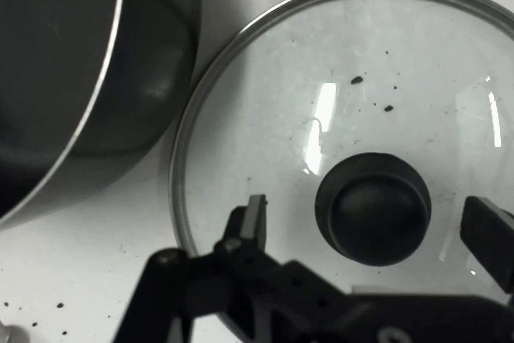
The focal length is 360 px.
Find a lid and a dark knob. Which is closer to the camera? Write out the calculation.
Lid: pixel (386, 103), depth ≈ 21.6 cm
Dark knob: pixel (374, 201), depth ≈ 18.1 cm
Depths: 18.1 < 21.6
Answer: dark knob
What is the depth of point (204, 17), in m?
0.22
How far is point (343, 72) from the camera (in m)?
0.22
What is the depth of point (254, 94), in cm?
22.5
